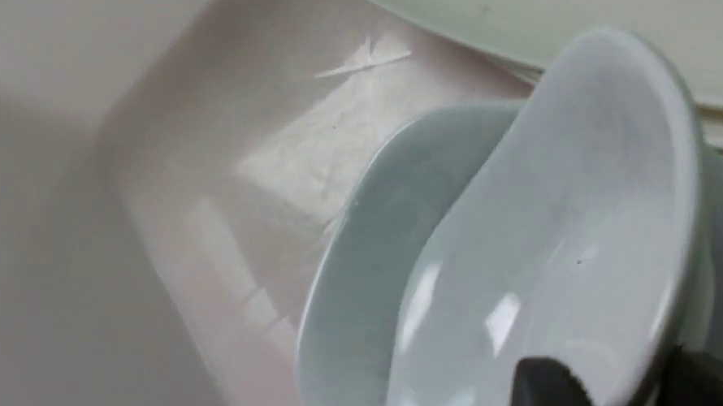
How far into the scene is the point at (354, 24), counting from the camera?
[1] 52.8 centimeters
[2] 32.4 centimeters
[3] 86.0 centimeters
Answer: 2
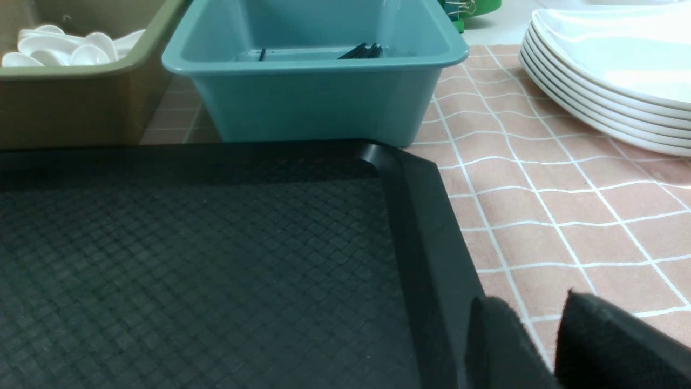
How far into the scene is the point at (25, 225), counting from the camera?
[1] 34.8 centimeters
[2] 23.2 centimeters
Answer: 1
